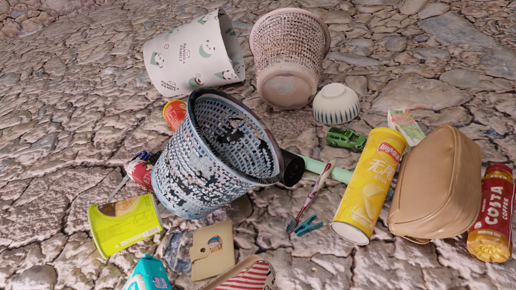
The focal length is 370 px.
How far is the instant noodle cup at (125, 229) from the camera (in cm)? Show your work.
Edge pixels: (92, 234), (159, 213)
Real span parallel to the image plane: about 14.2 cm
Span in the image = sqrt((159 - 92)^2 + (234 - 213)^2) = 70 px
Distance from the camera = focal length * real span / span in the image = 370 * 14.2 / 70 = 75.1 cm
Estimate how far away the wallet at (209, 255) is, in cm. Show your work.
Edge pixels: (212, 224), (212, 277)
Real span parallel to the image plane: about 10.0 cm
Span in the image = 277 - 224 = 53 px
Distance from the camera = focal length * real span / span in the image = 370 * 10.0 / 53 = 69.8 cm
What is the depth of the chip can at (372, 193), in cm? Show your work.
Edge pixels: (394, 129), (346, 240)
Real span parallel to the image plane: about 21.7 cm
Span in the image = sqrt((394 - 346)^2 + (240 - 129)^2) = 121 px
Distance from the camera = focal length * real span / span in the image = 370 * 21.7 / 121 = 66.4 cm
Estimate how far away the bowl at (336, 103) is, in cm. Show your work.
Edge pixels: (312, 104), (359, 104)
Real span parallel to the image plane: about 11.6 cm
Span in the image = 359 - 312 = 47 px
Distance from the camera = focal length * real span / span in the image = 370 * 11.6 / 47 = 91.3 cm
